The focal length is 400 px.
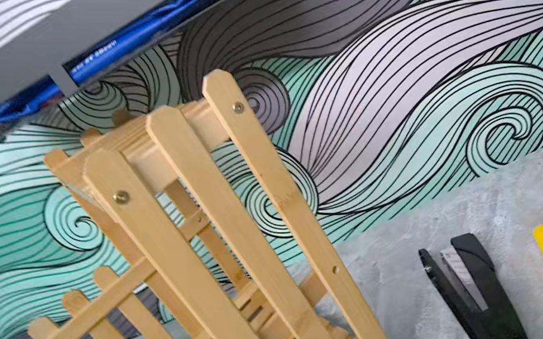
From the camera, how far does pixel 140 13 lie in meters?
0.356

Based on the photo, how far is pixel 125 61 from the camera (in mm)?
382

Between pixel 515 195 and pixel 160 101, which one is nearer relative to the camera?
pixel 515 195

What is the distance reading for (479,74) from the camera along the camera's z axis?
480mm

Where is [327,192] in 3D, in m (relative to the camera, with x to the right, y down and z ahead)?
(0.086, 0.031, 0.578)

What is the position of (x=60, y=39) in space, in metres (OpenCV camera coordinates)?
(-0.176, -0.104, 0.373)

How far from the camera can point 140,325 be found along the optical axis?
0.525m

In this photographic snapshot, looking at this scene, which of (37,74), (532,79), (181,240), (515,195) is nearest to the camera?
(181,240)

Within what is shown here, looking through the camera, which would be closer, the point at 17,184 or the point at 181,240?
the point at 181,240

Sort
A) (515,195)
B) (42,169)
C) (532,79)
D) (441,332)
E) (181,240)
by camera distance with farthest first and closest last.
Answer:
(42,169)
(532,79)
(515,195)
(441,332)
(181,240)

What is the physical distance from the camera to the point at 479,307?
12.96 inches

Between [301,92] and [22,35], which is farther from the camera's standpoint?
[301,92]

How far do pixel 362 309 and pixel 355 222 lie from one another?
27.8 centimetres

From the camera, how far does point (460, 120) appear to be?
50.7 cm

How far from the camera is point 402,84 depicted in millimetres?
503

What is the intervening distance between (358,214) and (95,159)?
0.425m

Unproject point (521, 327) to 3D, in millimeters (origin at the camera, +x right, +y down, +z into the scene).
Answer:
(197, 116, 292)

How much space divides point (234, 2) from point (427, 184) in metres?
0.340

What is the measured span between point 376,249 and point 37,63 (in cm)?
39.9

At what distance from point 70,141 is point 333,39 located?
0.388 meters

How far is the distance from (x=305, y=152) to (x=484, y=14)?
279mm

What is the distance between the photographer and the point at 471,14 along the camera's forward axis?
456 mm

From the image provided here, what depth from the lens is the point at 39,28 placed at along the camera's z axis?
0.371 metres
